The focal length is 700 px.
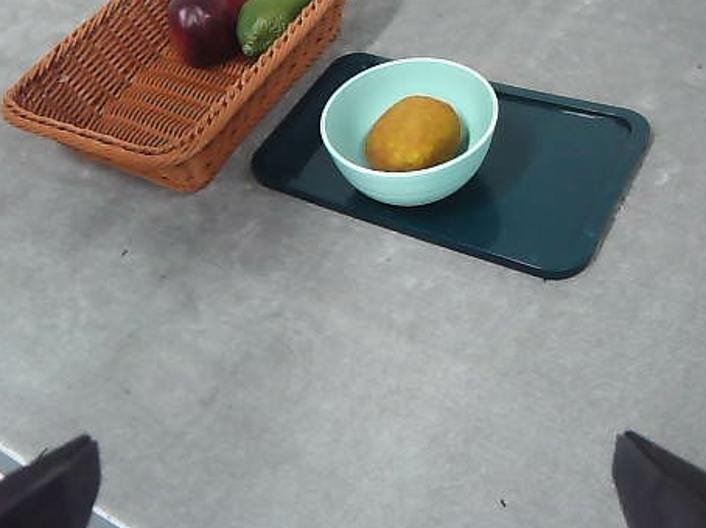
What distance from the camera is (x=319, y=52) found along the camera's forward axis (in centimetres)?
61.9

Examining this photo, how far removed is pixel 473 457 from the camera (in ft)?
1.245

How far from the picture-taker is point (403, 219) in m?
0.491

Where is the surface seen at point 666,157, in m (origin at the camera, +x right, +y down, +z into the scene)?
(0.219, -0.074, 0.495)

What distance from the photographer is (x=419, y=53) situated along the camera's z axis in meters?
0.612

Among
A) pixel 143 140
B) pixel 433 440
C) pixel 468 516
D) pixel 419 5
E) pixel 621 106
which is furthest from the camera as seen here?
pixel 419 5

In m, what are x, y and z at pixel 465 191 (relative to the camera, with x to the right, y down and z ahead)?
(0.080, -0.051, 0.500)

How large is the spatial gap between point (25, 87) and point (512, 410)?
0.444 metres

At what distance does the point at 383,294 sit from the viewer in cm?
45.8

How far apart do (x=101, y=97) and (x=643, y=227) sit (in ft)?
1.470

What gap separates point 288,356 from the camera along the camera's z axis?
438 millimetres

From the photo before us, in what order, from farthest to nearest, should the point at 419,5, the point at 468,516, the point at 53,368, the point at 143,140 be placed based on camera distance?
the point at 419,5
the point at 143,140
the point at 53,368
the point at 468,516

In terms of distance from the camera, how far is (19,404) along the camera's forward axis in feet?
1.461

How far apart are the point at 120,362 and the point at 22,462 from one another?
0.264 ft

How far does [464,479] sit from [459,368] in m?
0.068

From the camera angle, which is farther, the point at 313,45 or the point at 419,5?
the point at 419,5

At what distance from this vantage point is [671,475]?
101 millimetres

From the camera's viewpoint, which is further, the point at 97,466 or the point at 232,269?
the point at 232,269

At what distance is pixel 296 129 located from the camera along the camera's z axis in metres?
0.569

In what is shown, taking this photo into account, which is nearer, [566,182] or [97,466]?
[97,466]

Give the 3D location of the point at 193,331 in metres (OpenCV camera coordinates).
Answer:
(-0.105, 0.045, 0.461)

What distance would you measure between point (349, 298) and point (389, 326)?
0.118ft

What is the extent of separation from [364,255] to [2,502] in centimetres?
39.2
